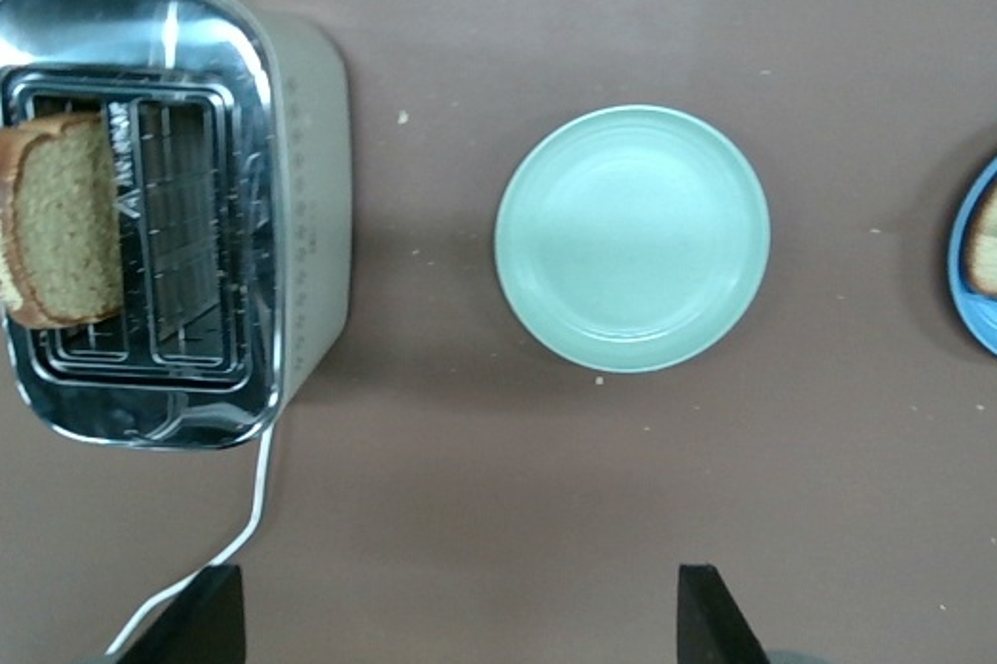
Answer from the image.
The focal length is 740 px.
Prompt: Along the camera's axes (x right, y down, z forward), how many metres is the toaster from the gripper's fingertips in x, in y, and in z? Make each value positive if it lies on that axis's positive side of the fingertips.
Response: (-0.134, -0.165, 0.199)

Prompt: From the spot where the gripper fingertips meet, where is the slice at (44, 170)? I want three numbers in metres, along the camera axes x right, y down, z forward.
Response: (-0.214, -0.125, 0.187)

